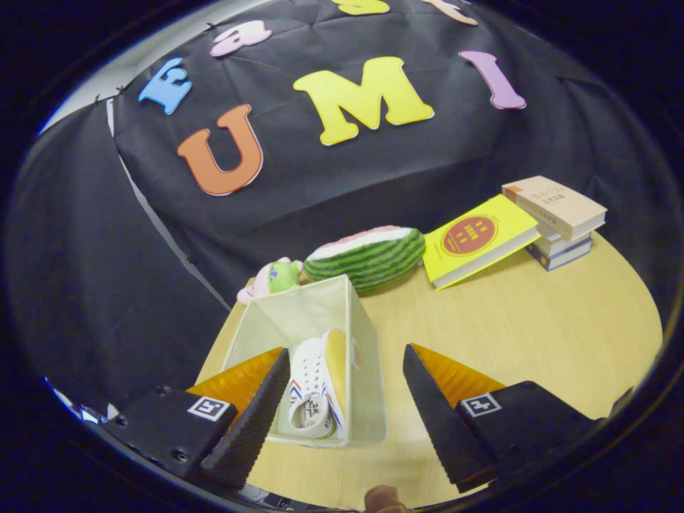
<question>Of the spot at <270, 97> and the spot at <194, 183>, which has the smaller depth? Answer in JSON.</question>
<answer>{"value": "spot at <270, 97>"}</answer>
<question>how far apart the spot at <470, 118> and the spot at <272, 198>
Measure in centimeters. Answer in JSON.</question>
<answer>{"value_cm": 71.0}</answer>
<question>Quick one: depth of the spot at <272, 198>? Measure in centimeters. Answer in JSON.</question>
<answer>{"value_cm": 68.8}</answer>
<question>i need the depth for the spot at <348, 88>
Measure in centimeters. Answer in JSON.</question>
<answer>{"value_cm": 48.0}</answer>
<question>The spot at <363, 148> is how far from the camera? Measure in centimeters. Answer in JSON.</question>
<answer>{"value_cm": 59.4}</answer>
